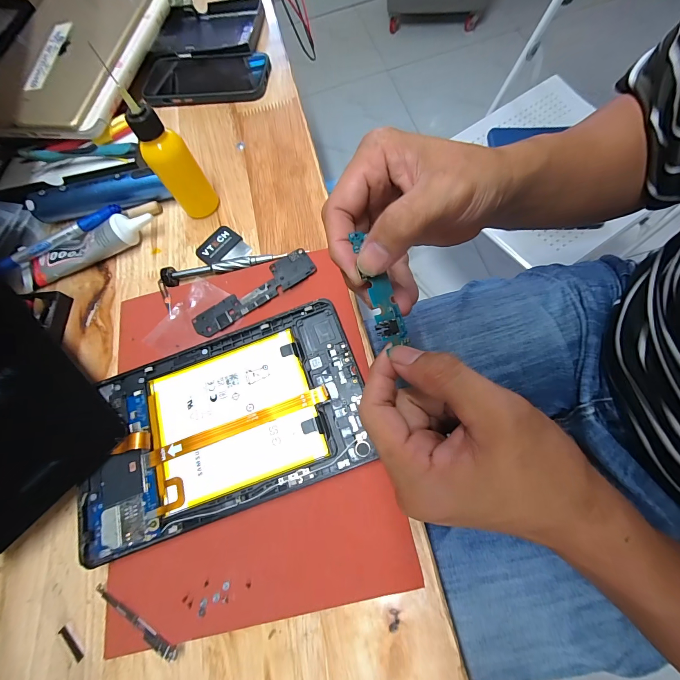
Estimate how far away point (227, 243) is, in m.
0.292
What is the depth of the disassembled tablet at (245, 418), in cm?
22.6
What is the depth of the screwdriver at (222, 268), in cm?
27.9
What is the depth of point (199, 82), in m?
0.371
